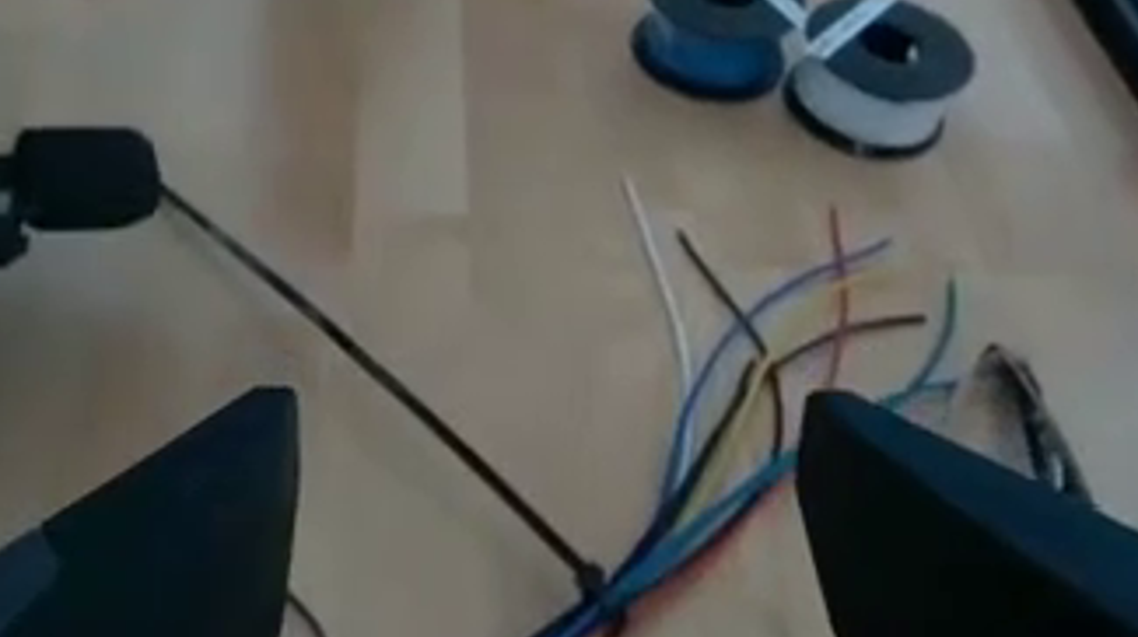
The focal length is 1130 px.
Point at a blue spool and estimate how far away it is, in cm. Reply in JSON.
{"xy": [709, 33], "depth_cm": 45.9}
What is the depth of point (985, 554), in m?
0.074
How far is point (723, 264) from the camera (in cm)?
41.8
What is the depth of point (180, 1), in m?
0.500
